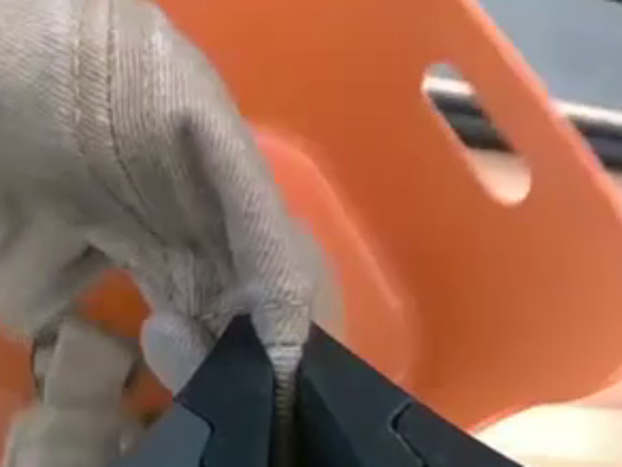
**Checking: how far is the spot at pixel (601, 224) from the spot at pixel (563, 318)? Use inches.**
I get 1.3 in.

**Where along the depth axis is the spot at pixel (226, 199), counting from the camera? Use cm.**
That's 10.5 cm.

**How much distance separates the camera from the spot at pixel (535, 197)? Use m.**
0.256 m or so.

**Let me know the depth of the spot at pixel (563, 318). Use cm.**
That's 24.8 cm.

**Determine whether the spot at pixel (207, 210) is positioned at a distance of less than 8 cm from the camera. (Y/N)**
N.

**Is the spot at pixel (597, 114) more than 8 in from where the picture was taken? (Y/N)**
Y.

